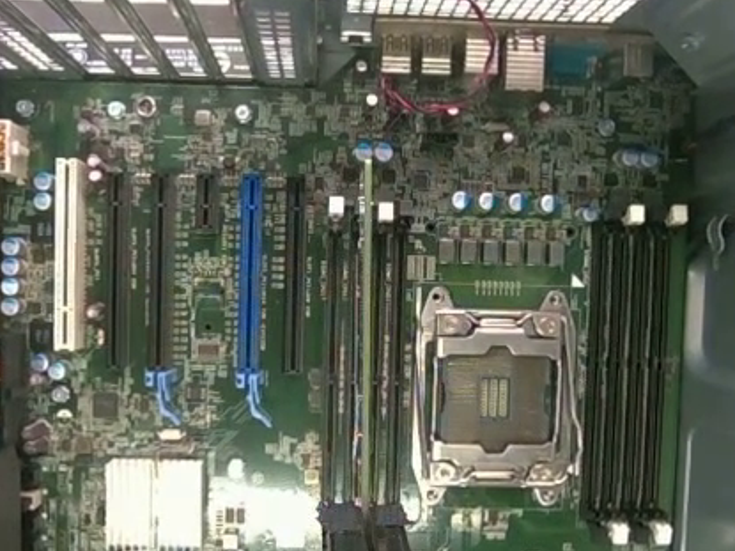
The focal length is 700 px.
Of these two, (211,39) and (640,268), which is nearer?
(211,39)

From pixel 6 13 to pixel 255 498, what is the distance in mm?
227

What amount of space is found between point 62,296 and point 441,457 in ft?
0.620

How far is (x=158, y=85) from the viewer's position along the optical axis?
12.74 inches

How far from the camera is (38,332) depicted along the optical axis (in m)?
0.313

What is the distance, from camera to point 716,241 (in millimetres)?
321

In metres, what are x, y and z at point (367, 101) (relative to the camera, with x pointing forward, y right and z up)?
(0.319, 0.000, 0.078)

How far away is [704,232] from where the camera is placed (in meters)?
0.333

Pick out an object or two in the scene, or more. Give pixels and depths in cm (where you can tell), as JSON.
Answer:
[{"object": "CPU socket", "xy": [493, 392], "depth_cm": 33.1}, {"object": "ram", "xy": [367, 337]}]

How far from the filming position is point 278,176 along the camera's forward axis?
0.326m

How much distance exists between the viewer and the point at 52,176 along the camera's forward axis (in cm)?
31.2

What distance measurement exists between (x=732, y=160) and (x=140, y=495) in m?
0.302

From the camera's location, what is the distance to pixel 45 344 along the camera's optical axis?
0.316m

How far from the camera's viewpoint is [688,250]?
34.2cm

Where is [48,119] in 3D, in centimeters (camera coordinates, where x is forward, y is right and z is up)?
(31.8, -14.8, 7.2)

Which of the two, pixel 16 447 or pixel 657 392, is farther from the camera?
pixel 657 392

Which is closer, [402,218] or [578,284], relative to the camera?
[402,218]

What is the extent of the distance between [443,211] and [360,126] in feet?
0.183
